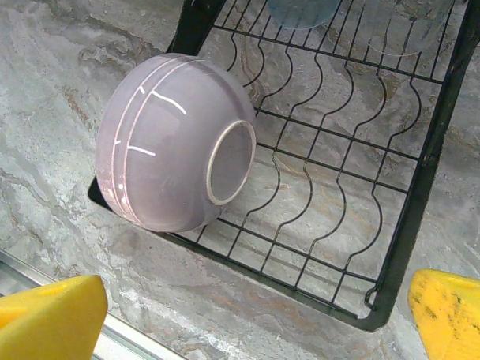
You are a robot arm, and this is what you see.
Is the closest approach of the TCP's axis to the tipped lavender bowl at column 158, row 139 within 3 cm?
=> no
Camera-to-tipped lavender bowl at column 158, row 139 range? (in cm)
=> 20.2
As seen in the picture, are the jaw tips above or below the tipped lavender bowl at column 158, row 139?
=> below
